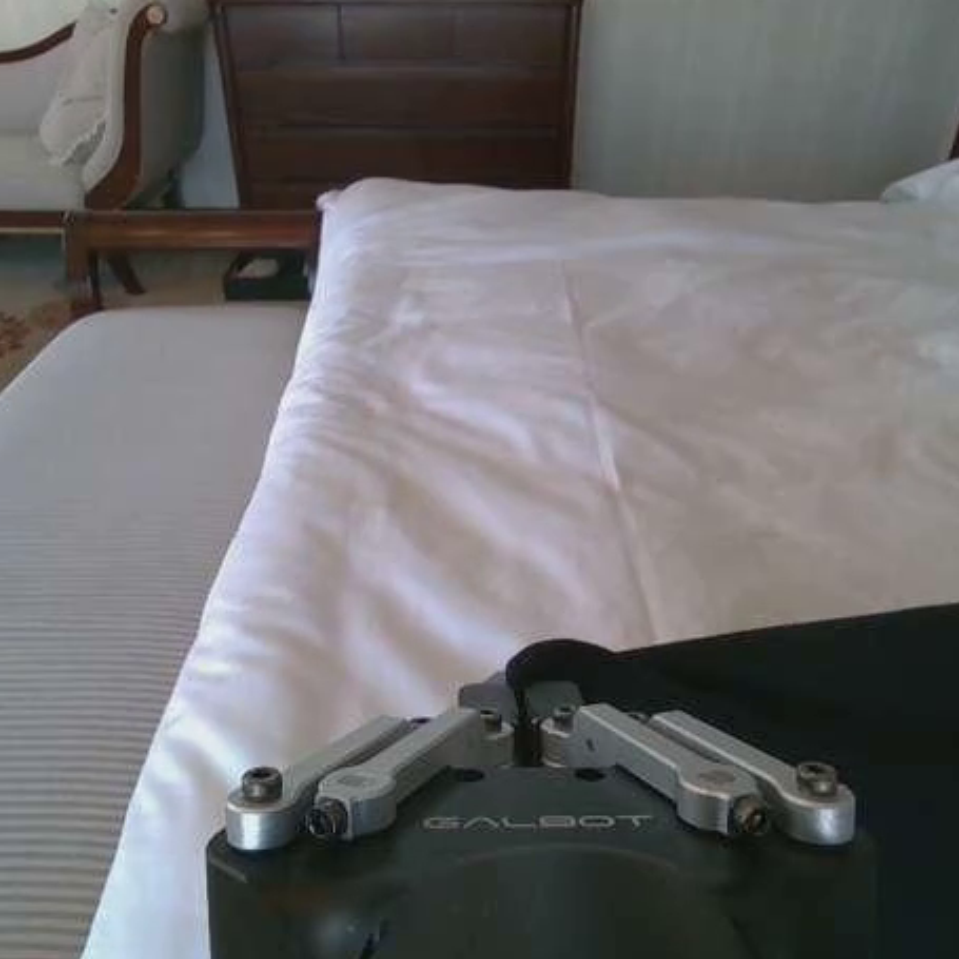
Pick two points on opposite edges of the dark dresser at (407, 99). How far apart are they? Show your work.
True size ~ 111.7 cm
Edges: (228, 99), (574, 99)
Size in the image = 574 - 228 = 346 px
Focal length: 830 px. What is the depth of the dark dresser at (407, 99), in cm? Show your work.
Distance = focal length * true size / size in the image = 830 * 111.7 / 346 = 268.0 cm
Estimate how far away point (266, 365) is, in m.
1.268
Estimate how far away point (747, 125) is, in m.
3.168
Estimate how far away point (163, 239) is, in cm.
146.8
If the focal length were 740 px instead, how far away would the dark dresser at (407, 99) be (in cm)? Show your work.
Distance = focal length * true size / size in the image = 740 * 111.7 / 346 = 238.9 cm
